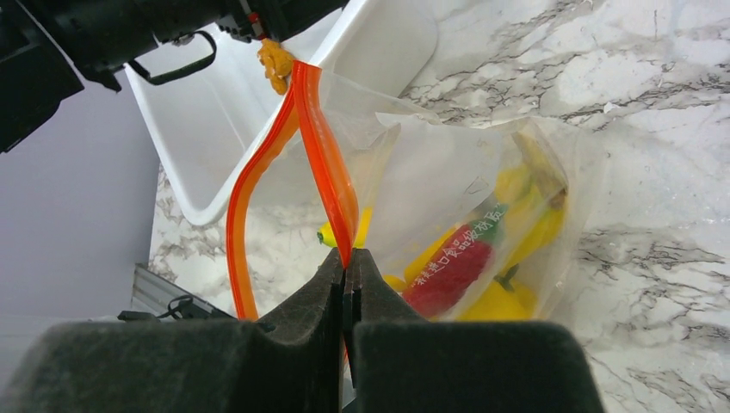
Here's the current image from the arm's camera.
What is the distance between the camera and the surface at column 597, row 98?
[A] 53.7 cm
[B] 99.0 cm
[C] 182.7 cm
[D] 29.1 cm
D
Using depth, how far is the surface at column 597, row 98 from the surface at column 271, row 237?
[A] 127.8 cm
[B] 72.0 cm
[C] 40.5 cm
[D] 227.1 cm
C
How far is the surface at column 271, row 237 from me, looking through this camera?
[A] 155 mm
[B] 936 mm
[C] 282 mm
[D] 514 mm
D
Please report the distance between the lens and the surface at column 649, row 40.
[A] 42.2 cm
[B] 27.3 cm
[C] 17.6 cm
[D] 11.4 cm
B
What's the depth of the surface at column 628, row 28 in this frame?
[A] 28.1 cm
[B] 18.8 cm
A
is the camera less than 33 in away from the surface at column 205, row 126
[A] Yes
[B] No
A
